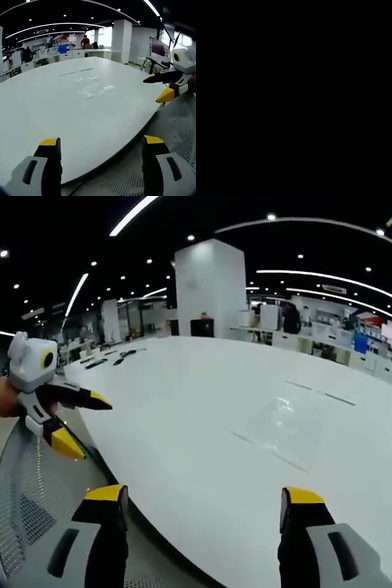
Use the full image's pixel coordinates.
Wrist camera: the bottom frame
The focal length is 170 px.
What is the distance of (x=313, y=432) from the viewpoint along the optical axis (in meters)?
0.30

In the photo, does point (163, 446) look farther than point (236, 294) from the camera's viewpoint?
No

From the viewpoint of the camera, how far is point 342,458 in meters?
0.22

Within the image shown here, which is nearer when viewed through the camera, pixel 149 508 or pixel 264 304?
pixel 149 508

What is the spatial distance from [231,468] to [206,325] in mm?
2833

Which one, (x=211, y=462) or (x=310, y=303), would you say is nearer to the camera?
(x=211, y=462)

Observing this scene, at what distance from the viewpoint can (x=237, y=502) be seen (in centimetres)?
19.4

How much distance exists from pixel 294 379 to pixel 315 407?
19.5 centimetres

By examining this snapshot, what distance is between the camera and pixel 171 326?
12.294 feet

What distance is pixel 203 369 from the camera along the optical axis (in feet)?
2.29

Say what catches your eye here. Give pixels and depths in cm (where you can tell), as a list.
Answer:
- white table [186,408]: 42.8 cm
- clear zip bag [286,427]

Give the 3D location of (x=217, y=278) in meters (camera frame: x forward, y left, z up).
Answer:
(2.620, -0.347, 2.052)

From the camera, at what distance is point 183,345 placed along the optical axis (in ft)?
3.98

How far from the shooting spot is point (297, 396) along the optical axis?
0.45m

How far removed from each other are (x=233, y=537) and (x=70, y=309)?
6.87 metres

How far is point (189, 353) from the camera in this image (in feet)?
3.24

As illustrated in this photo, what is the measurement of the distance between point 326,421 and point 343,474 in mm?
166

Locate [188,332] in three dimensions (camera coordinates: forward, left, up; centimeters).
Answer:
(335.9, 16.3, 120.0)
